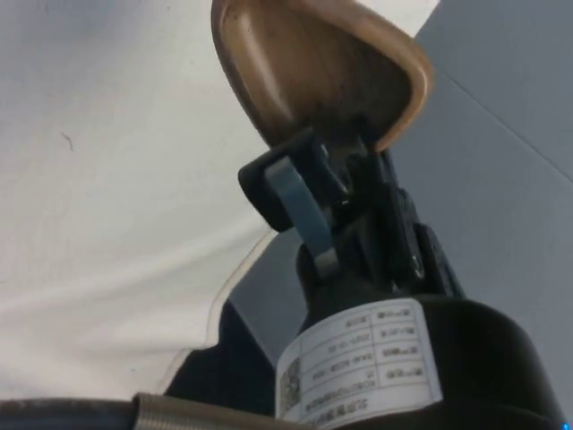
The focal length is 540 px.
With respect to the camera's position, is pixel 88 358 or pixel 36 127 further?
pixel 88 358

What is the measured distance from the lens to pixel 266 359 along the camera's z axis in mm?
1509

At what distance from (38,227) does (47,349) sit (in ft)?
0.555

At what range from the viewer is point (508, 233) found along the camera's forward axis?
1073 millimetres

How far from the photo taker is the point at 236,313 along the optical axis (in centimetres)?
157.4

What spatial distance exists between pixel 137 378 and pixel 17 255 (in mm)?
315

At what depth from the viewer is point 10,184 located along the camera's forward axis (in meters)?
0.342

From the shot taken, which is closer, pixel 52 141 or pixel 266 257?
pixel 52 141

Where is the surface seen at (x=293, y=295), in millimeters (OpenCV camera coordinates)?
(13, 184, 1415)

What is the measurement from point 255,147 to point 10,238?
7.75 inches

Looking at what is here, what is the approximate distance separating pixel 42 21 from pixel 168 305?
348 mm

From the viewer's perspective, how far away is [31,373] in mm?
513

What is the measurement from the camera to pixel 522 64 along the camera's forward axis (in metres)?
1.032

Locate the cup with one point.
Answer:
[314,72]

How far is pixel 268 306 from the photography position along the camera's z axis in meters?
1.483

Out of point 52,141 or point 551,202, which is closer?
point 52,141

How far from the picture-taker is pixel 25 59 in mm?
288

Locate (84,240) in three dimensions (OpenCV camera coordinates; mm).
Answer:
(-156, 12, 420)
